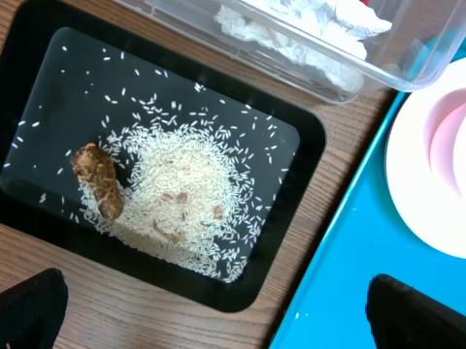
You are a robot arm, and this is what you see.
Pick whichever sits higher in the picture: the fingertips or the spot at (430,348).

the fingertips

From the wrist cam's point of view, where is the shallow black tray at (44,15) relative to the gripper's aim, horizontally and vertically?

left: 145 millimetres, up: 77 millimetres

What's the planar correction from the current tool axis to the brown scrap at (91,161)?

left: 108 millimetres, down: 36 millimetres

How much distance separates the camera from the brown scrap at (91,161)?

269 millimetres

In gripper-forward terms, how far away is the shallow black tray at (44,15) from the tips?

221 millimetres

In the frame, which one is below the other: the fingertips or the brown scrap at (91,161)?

the fingertips

